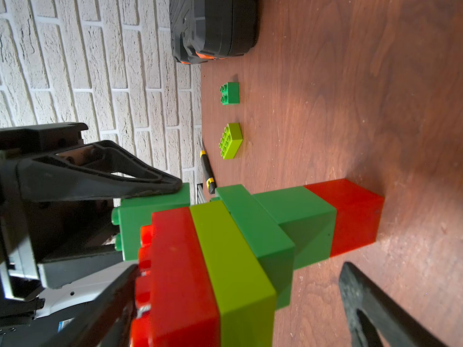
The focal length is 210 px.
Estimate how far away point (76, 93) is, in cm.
56.7
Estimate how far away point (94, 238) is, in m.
0.159
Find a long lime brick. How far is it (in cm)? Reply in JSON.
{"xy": [218, 230], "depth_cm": 9.6}
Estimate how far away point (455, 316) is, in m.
0.099
